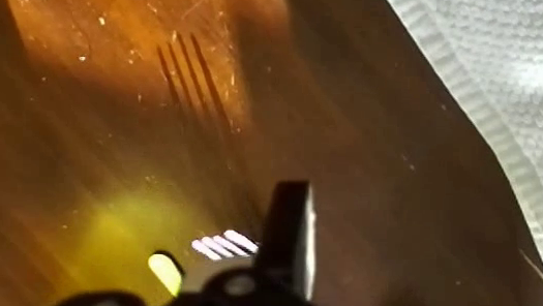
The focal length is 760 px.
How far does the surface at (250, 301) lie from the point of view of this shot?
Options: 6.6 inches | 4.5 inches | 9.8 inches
4.5 inches

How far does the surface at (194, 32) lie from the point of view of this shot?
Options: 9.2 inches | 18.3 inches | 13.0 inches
13.0 inches

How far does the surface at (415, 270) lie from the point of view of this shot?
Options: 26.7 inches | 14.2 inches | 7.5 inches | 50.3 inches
14.2 inches

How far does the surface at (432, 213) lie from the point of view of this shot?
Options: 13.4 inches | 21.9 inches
13.4 inches

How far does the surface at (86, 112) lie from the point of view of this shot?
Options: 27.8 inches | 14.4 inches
14.4 inches

